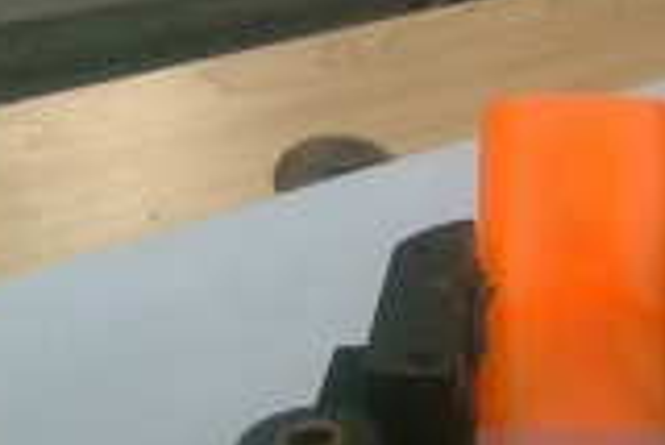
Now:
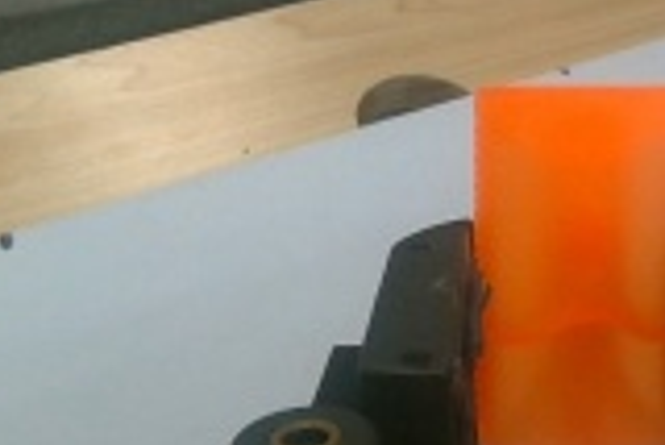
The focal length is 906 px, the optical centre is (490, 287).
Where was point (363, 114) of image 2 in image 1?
[281, 177]
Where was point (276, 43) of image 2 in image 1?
[194, 100]
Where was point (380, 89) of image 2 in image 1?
[300, 150]
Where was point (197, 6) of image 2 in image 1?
[145, 25]
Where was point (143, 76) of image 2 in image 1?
[51, 134]
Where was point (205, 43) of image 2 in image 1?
[119, 98]
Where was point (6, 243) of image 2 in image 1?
out of view
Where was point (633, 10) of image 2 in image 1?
[565, 67]
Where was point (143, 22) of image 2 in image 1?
[88, 41]
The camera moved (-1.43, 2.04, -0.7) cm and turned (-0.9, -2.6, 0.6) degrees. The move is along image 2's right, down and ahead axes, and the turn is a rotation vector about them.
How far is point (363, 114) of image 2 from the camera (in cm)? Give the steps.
Match in image 1: (281, 177)
Lens distortion: small
Without the rotation = (281, 177) rotated by (0.9, 2.6, -0.6) degrees = (322, 166)
Disparity in y = 166 - 114 = 52 px
Pixels from centre = 166 - 287 = -121 px
Depth = (focal length * move down - pixels from centre * move ahead) / disparity = (906 * 2.04 - (-121) * (-0.7)) / 52 = (1848.24 - 84.7) / 52 = 1763.54 / 52 = 33.9 cm
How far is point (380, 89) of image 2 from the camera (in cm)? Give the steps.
Match in image 1: (300, 150)
Lens distortion: small
Without the rotation = (300, 150) rotated by (0.9, 2.6, -0.6) degrees = (341, 138)
Disparity in y = 138 - 89 = 49 px
Pixels from centre = 138 - 287 = -149 px
Depth = (focal length * move down - pixels from centre * move ahead) / disparity = (906 * 2.04 - (-149) * (-0.7)) / 49 = (1848.24 - 104.3) / 49 = 1743.94 / 49 = 35.6 cm
